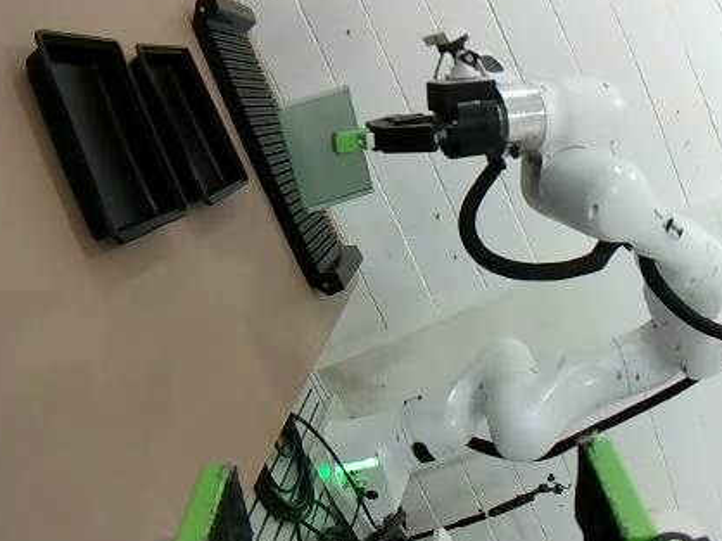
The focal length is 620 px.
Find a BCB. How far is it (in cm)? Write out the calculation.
Pixel: (323, 147)
Opposite edges: (314, 96), (343, 203)
Size in pixels = sqrt((343 - 314)^2 + (203 - 96)^2) = 111 px
Actual size ≈ 11.5 cm
Depth = focal length * actual size / size in pixels = 620 * 11.5 / 111 = 64.2 cm
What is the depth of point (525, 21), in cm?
193.3
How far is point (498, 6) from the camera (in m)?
1.93
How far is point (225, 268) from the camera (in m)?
0.67
